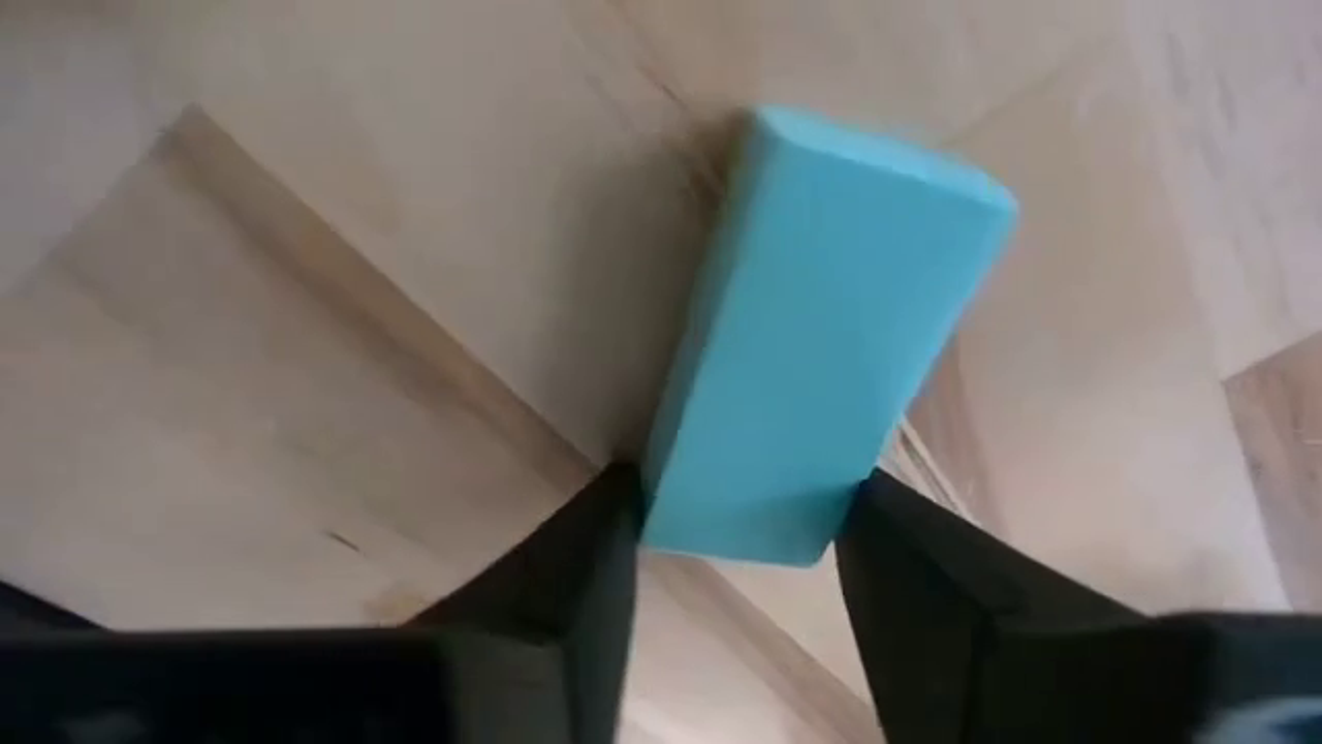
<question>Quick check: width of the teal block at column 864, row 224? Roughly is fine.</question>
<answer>Maybe 3 centimetres.</answer>
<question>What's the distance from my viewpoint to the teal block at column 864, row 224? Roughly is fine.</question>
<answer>Somewhere near 7 centimetres.</answer>
